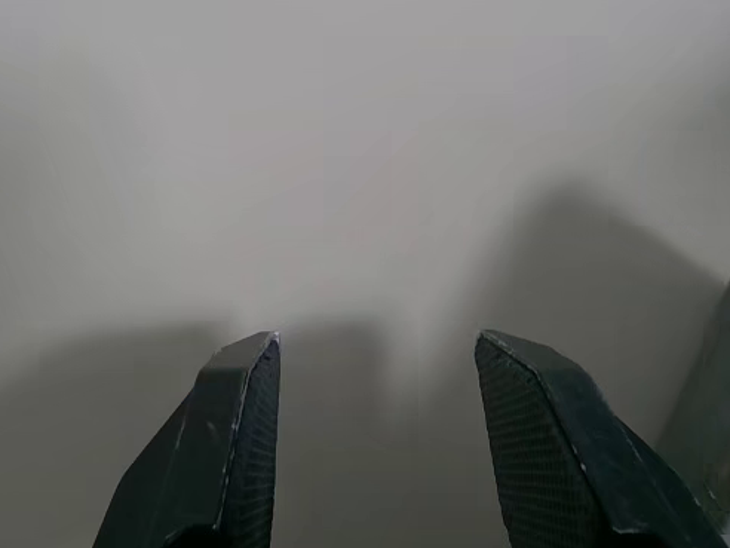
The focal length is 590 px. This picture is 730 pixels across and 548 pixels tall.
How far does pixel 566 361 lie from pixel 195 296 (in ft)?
0.242

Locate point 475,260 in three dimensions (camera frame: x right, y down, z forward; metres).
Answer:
(0.026, -0.003, 0.139)

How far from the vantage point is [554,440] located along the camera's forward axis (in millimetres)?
69

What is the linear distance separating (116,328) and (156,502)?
62 mm

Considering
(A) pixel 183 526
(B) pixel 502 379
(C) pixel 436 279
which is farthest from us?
(C) pixel 436 279

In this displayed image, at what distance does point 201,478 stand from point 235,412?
0.034 feet

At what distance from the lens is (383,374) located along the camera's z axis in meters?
0.121

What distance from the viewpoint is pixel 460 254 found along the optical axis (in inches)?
5.47

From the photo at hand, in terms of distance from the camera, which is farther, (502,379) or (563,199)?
(563,199)

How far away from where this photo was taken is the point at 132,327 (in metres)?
0.114

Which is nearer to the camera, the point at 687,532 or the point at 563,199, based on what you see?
the point at 687,532

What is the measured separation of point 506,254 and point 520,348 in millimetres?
56

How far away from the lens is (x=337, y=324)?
12.4cm

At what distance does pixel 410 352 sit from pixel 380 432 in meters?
0.019

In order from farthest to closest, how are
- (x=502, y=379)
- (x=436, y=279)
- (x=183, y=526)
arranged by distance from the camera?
(x=436, y=279), (x=502, y=379), (x=183, y=526)

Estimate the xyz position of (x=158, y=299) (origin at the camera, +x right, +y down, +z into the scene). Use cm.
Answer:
(-4.3, 0.5, 11.8)

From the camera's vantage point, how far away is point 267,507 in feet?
0.258

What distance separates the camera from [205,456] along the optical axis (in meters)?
0.065

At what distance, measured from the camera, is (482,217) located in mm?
144

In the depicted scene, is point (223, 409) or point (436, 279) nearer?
point (223, 409)

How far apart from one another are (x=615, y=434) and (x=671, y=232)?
10.3 centimetres

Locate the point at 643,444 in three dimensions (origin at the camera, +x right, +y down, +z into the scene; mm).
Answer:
(32, 20, 68)

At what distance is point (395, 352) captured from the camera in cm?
12.4
